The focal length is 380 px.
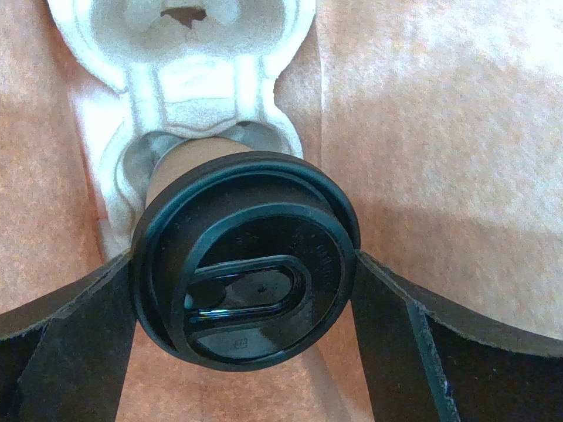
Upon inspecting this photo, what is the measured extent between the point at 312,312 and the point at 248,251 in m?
0.037

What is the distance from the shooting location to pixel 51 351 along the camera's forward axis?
0.075 m

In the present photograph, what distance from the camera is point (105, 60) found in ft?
0.611

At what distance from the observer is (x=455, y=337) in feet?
0.252

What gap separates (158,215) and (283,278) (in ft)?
0.152

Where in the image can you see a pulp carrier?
(186, 79)

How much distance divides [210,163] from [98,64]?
0.111 metres

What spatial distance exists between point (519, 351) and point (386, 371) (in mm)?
58

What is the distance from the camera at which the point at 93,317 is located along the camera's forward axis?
0.095m

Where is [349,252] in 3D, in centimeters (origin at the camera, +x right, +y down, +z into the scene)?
(2.3, 1.4, 13.3)

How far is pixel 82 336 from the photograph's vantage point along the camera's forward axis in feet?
0.293

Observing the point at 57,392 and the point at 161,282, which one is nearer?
the point at 57,392

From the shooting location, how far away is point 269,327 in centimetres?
13.6

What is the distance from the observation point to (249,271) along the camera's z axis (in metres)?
0.123

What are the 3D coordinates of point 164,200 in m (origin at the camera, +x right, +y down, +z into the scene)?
(-0.037, -0.003, 0.119)

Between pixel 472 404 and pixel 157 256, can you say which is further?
pixel 157 256

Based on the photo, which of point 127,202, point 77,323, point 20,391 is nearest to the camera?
point 20,391

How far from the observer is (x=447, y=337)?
8.0 centimetres
